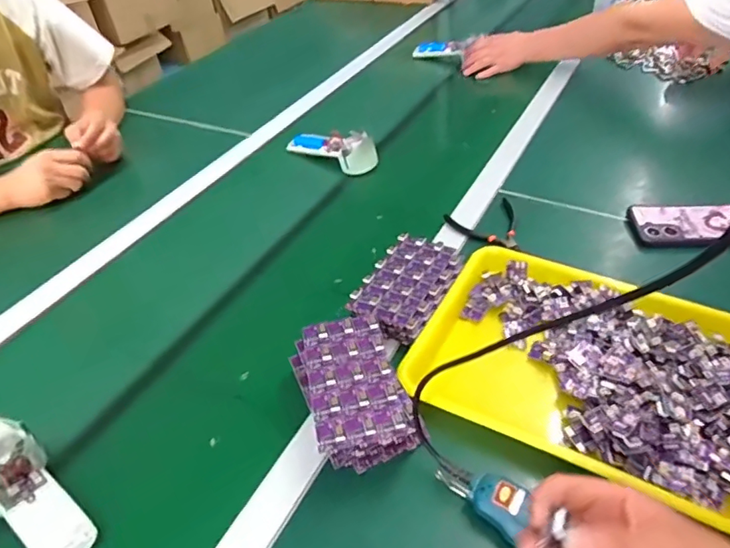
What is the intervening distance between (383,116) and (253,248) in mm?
501

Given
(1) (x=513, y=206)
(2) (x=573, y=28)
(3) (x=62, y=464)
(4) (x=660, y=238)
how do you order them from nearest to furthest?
(3) (x=62, y=464)
(4) (x=660, y=238)
(1) (x=513, y=206)
(2) (x=573, y=28)

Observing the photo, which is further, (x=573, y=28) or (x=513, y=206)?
(x=573, y=28)

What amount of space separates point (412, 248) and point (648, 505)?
403 mm

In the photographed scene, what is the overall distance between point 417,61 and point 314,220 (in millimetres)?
570

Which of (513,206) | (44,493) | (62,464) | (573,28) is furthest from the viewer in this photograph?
(573,28)

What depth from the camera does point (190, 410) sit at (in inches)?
22.12

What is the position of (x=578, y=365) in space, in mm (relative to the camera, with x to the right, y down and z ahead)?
(217, 93, 521)

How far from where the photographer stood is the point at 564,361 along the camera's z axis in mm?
536

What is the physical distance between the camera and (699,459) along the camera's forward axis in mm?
442

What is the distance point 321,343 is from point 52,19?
0.875m

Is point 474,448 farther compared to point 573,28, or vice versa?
point 573,28

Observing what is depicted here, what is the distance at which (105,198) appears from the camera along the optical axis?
3.182 ft

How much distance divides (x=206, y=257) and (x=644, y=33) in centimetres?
96.3

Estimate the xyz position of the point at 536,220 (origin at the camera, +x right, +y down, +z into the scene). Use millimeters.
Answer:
(251, -78, 755)

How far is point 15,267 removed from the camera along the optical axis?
0.938 meters

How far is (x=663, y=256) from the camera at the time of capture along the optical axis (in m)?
0.673

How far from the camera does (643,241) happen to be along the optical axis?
27.27 inches

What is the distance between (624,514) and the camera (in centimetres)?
31.4

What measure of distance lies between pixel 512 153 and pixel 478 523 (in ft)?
2.037

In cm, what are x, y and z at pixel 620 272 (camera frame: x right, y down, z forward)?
(35.7, -0.2, 71.6)

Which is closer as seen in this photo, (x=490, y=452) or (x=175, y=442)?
(x=490, y=452)

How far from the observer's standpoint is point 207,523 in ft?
1.581
